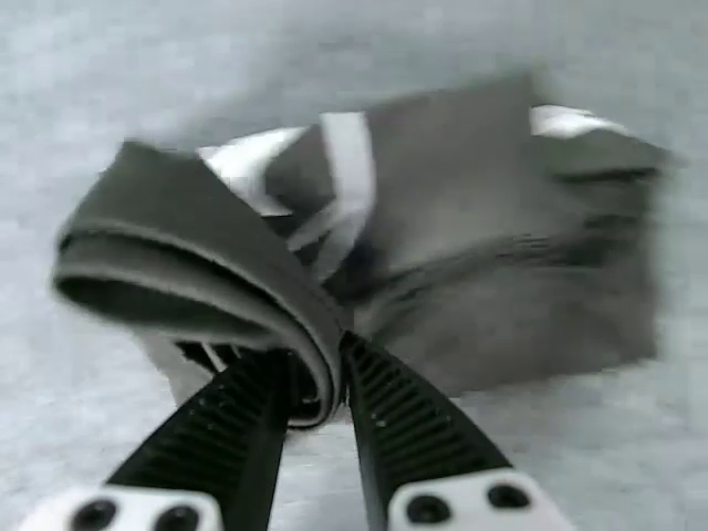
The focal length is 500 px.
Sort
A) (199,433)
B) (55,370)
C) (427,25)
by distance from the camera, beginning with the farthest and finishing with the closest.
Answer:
(55,370), (427,25), (199,433)

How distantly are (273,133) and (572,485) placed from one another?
23.1 centimetres

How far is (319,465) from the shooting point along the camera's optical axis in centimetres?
25.6

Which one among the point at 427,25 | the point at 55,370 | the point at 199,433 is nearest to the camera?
the point at 199,433

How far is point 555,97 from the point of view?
0.193m

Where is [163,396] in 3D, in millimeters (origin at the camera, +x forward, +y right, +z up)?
(241, -85, -65)

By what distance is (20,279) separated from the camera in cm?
22.0

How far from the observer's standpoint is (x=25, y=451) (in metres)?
0.254

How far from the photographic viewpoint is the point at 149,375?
23.7cm

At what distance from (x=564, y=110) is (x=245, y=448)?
0.170 m

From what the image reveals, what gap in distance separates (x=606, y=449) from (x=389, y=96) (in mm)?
205

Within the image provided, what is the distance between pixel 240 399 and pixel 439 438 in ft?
0.128

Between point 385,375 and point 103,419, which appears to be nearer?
point 385,375

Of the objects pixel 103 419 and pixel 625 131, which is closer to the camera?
pixel 625 131

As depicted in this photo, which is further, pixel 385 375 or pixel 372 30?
pixel 372 30

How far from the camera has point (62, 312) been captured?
0.226m

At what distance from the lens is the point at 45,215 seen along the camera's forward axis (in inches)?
8.23

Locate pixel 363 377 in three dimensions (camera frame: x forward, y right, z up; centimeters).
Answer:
(10.7, 0.5, -2.5)

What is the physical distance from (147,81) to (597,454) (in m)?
0.270

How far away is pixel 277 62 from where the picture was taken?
0.618ft

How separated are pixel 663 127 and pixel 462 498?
187mm

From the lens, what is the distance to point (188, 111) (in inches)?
7.67

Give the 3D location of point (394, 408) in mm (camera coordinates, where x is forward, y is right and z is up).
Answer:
(97, 10, -29)
